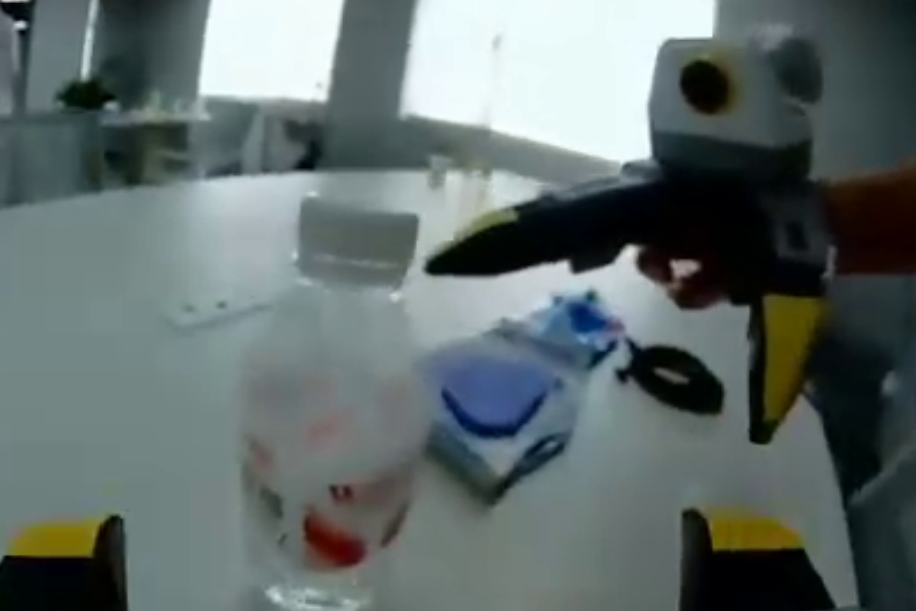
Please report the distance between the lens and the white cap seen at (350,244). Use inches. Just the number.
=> 4.7
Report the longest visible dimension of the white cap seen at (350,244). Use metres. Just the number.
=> 0.030
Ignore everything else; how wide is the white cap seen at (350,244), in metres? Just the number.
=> 0.018
